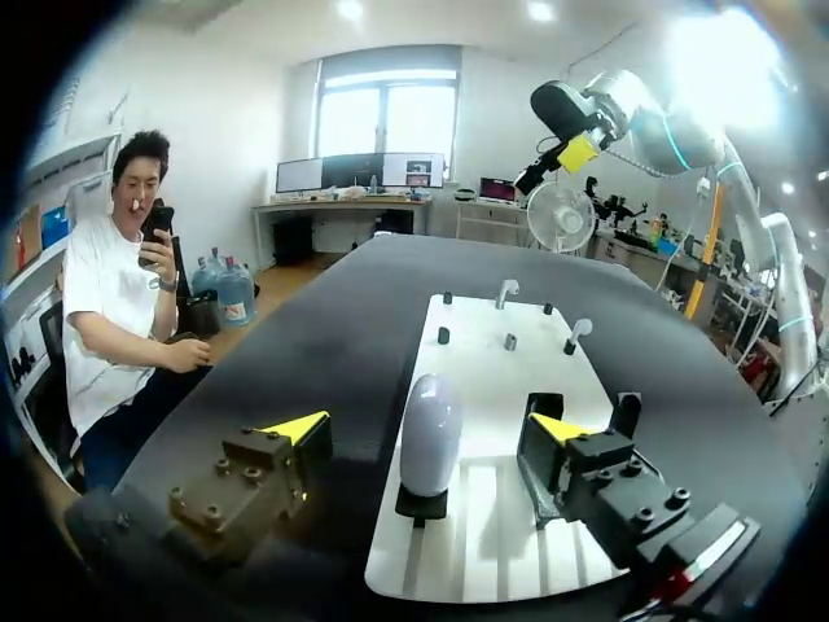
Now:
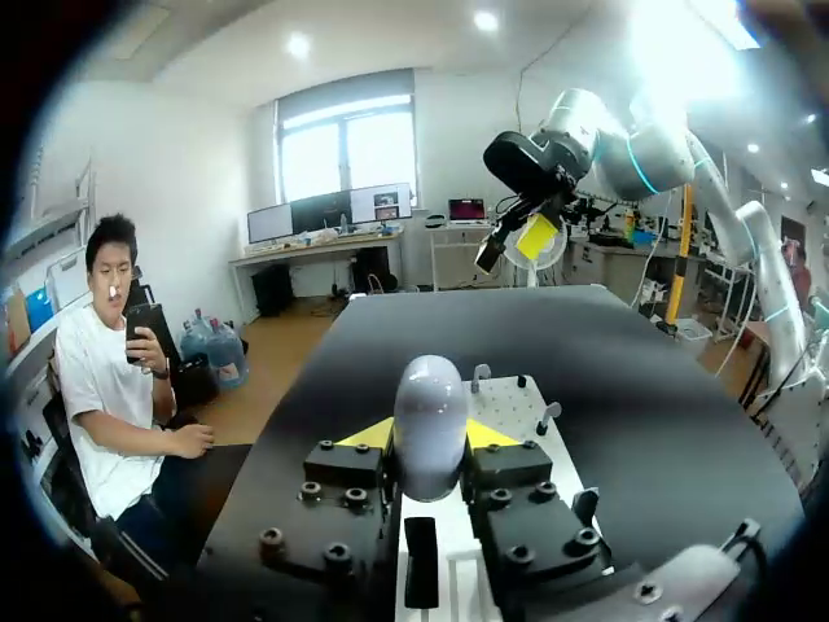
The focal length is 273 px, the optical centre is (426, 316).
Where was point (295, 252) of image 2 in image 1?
[321, 204]
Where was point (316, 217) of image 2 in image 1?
[347, 174]
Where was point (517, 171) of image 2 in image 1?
[560, 113]
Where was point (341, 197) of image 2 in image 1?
[374, 159]
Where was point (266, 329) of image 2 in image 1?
[280, 277]
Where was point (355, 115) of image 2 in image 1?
[398, 83]
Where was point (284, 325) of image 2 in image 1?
[298, 275]
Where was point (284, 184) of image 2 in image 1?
[318, 140]
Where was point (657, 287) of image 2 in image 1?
[674, 296]
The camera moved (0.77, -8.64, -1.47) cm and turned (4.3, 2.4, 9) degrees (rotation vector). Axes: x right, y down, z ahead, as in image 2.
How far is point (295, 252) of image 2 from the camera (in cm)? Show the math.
In image 1: (321, 204)
Lens distortion: too large to triangulate
Estimated depth ≈ 203.1 cm
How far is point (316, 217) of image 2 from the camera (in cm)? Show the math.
In image 1: (347, 174)
Lens distortion: too large to triangulate
Estimated depth ≈ 233.0 cm
